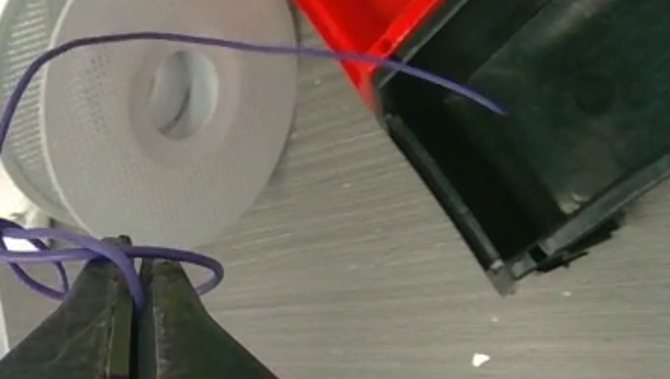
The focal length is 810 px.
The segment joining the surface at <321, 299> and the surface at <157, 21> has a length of 8.9 inches.
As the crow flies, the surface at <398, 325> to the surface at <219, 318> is 6.5 inches.
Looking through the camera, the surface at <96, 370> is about 3.3 inches away.
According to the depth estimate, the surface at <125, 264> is 4.9 inches from the camera.
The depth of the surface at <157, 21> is 17.6 inches.
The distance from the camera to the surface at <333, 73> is 21.1 inches.
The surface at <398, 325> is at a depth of 20.8 inches.
